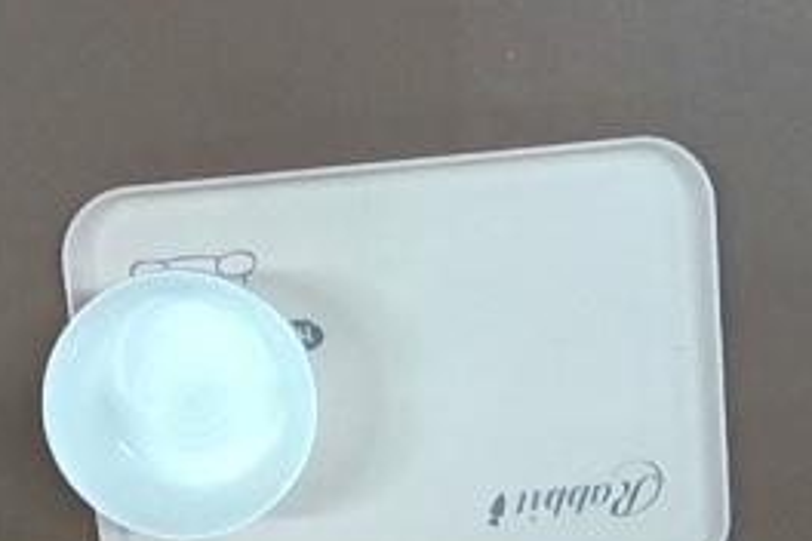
| the white bowl at (183, 404) width across | 12 cm. |
| sensor-to-white bowl at (183, 404) distance | 56 cm. |
| the tray at (573, 339) camera distance | 57 cm. |
